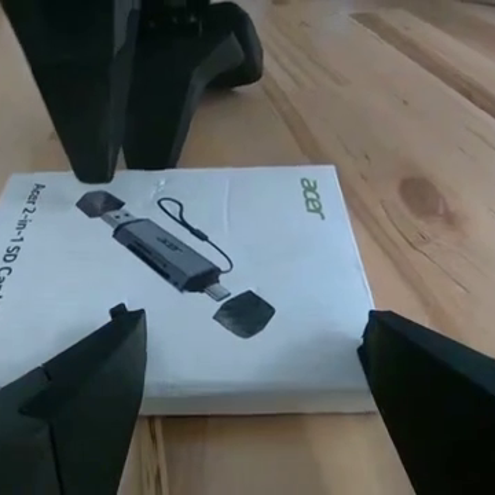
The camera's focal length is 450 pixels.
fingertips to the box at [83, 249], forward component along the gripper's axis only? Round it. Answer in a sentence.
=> Along where the gripper points, the separation between its tips and the box at [83, 249] is 3 cm.
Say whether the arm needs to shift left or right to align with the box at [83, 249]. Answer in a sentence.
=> To center on the box at [83, 249], the arm must translate left.
